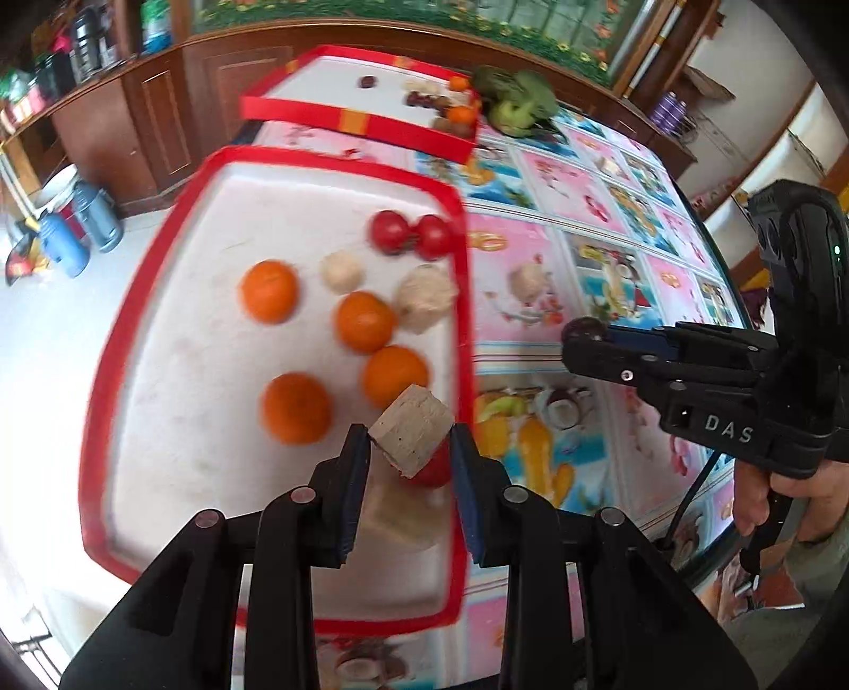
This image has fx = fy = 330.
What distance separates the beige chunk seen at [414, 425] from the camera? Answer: Somewhere near 11.1 cm.
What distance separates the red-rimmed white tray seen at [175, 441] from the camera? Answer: Somewhere near 14.1 cm.
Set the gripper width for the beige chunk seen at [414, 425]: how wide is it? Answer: Approximately 2.7 cm.
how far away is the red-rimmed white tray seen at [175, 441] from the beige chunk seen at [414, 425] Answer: I'd say 13.5 cm.
